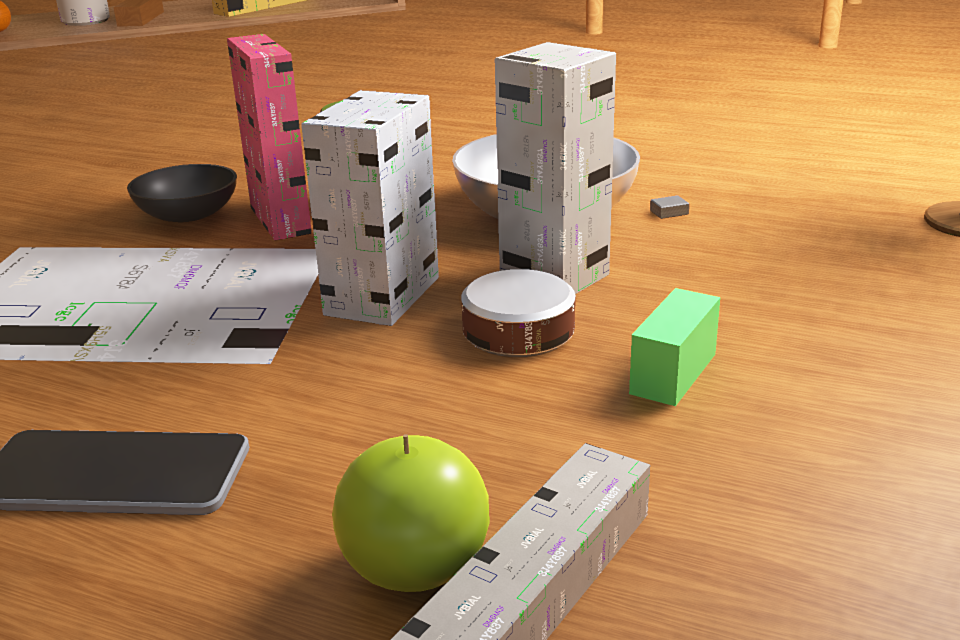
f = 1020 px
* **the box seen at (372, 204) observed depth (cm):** 74.3
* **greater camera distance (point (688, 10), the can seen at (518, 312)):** point (688, 10)
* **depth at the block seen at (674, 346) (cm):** 65.4
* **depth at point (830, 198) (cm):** 100.1
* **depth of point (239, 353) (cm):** 75.5
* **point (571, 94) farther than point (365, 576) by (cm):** 24.1
